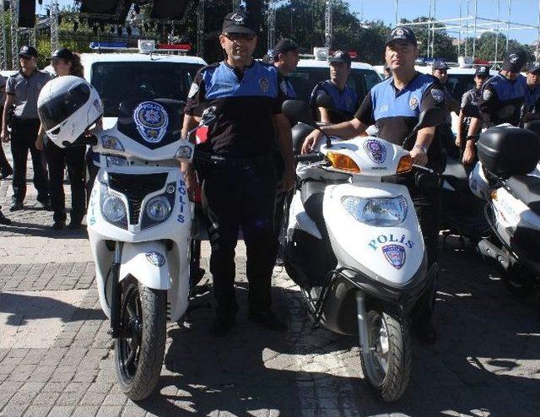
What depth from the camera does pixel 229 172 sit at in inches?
166

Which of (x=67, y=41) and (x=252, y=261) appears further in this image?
(x=67, y=41)

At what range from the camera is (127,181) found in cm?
358

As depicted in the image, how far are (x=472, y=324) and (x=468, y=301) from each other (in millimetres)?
485

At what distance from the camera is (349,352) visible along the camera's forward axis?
412 centimetres

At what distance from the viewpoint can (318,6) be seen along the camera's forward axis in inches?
1665

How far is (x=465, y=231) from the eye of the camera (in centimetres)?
571

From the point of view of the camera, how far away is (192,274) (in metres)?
4.52

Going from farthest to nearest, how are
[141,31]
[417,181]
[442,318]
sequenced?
[141,31], [442,318], [417,181]

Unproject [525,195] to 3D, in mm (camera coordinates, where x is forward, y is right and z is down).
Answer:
(4418, 1620, -83)

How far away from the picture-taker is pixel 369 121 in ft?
15.4

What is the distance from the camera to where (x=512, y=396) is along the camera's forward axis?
11.7ft

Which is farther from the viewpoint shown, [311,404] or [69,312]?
[69,312]

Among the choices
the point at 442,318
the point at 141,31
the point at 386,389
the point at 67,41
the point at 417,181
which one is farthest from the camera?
the point at 67,41

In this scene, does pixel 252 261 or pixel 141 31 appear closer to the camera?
pixel 252 261

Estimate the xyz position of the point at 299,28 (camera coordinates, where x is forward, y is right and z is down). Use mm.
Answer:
(40031, 1674, -10362)

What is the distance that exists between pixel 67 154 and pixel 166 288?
4.08 metres

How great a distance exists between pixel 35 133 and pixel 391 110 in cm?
508

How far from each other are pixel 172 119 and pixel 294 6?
38.6 meters

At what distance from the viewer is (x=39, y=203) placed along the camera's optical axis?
858 centimetres

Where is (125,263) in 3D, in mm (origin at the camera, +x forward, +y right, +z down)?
(3467, -721, 275)

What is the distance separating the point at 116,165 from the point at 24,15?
545 inches

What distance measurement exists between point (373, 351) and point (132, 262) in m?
1.28
